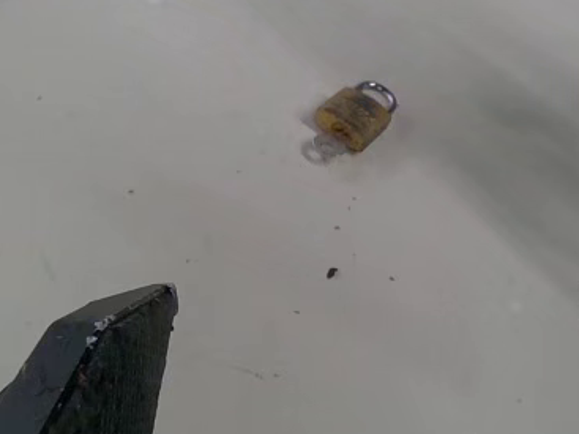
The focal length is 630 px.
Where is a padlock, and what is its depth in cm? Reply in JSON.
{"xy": [355, 117], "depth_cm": 23.7}
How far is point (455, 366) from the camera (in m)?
0.191
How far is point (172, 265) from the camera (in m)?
0.176
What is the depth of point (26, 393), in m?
0.066
